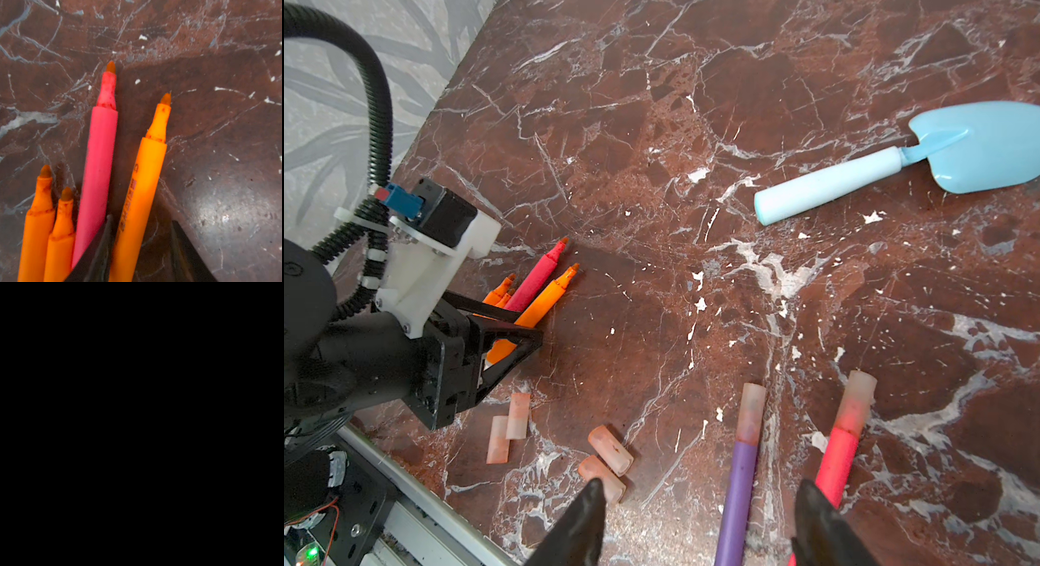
Q: how far is the capped red pen near x=841, y=456 off the gripper centerline, left or right?
A: 8.7 cm right
Q: How far ahead of the fingertips, in the direction they point, is the capped red pen near x=841, y=456?
A: approximately 7.6 cm
